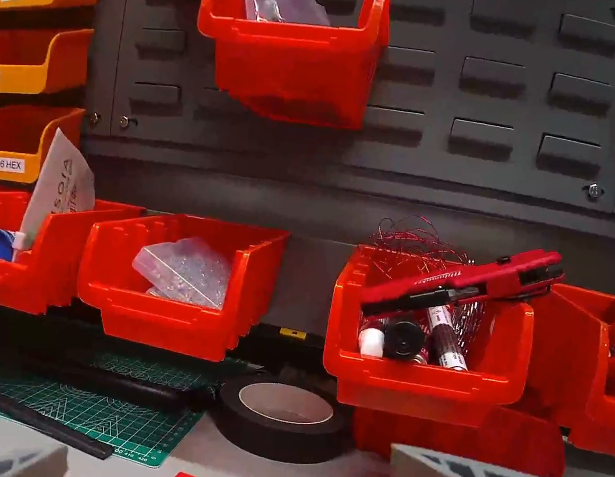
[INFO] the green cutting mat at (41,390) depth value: 35.8 cm
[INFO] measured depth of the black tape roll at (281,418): 35.6 cm
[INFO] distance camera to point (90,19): 46.7 cm
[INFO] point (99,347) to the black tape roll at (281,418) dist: 23.6 cm
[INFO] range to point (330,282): 41.7 cm
